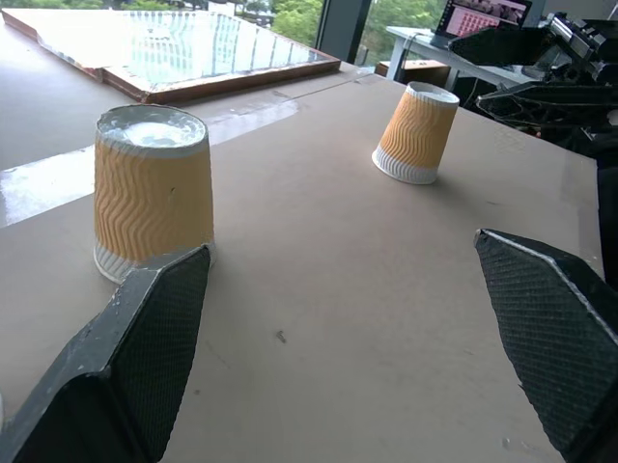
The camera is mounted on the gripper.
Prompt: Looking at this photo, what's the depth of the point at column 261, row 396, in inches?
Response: 7.1 inches

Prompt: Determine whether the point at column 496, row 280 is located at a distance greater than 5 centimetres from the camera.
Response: yes

